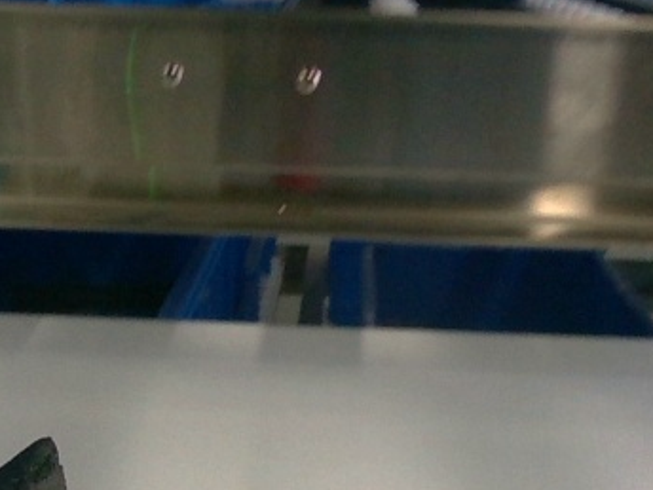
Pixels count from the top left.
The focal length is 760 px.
- What is the depth gap between the gripper fingertips and the plain white worktable seen at (496, 481), along the approach direction only? A rough figure will do. Don't use digits.
- one hundred seventy-seven millimetres
- Tell me the sideways distance I'd have to cover to line up with the plain white worktable seen at (496, 481). A rough figure will do. Don't use digits.
- right by seventy-two millimetres
- As viewed from the wrist camera, by how much is the plain white worktable seen at (496, 481) above or below the gripper's line? A rough figure will do. Don't use digits.
- down by one hundred seventy-two millimetres
